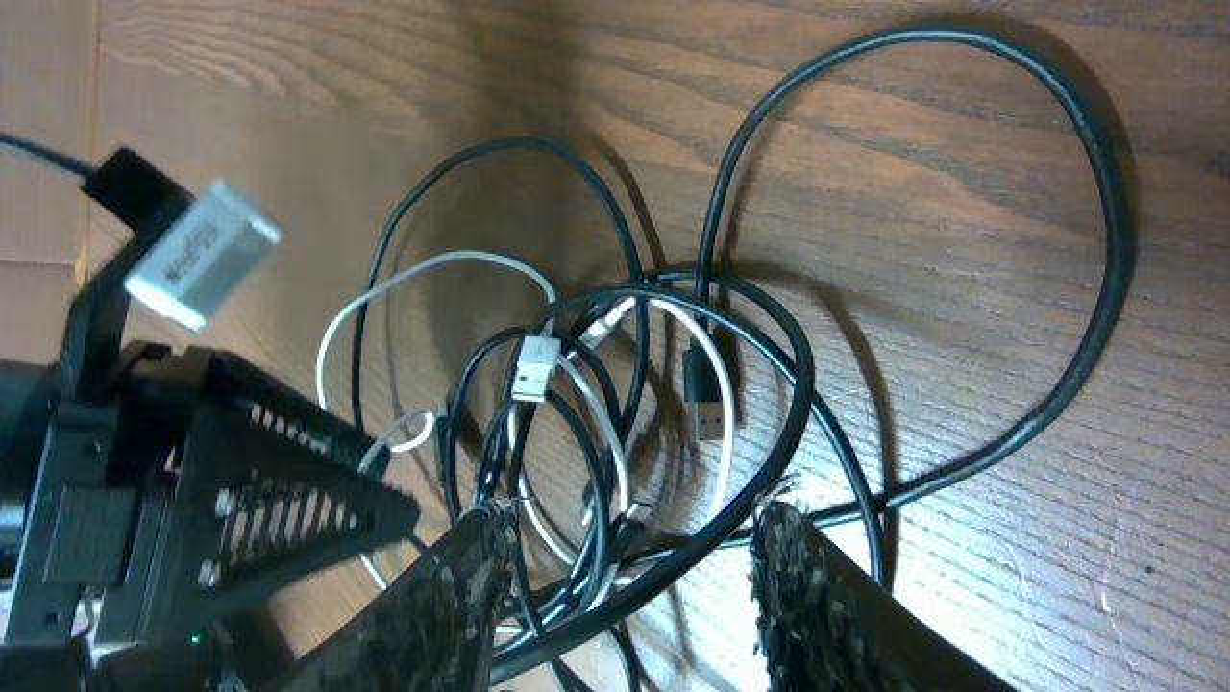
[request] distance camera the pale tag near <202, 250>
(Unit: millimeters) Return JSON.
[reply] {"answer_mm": 180}
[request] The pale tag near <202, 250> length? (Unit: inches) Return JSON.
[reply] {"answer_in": 1.6}
